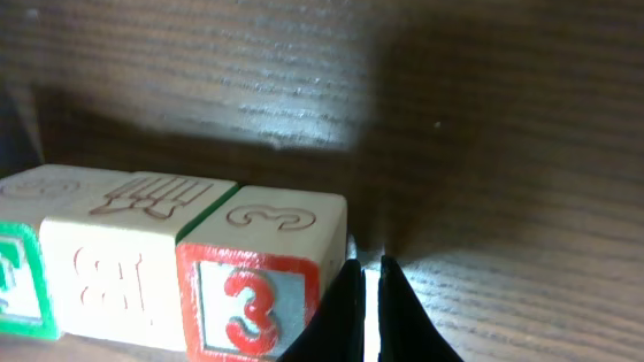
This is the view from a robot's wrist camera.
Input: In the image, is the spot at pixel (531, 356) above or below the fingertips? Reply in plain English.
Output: The spot at pixel (531, 356) appears below the fingertips in the image.
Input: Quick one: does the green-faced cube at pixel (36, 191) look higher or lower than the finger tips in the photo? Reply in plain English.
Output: In the photo, the green-faced cube at pixel (36, 191) appears higher than the finger tips.
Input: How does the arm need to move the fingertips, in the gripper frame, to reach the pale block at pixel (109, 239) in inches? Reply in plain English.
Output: 2.1 inches to the left, 0.9 inches up and 0.4 inches back in the gripper frame.
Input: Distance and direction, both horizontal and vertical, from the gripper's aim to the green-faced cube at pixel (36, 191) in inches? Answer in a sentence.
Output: Move 3.1 inches to the left and 1.0 inches up.
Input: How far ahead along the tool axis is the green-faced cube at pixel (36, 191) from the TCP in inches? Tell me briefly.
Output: Something like 0.2 inches.
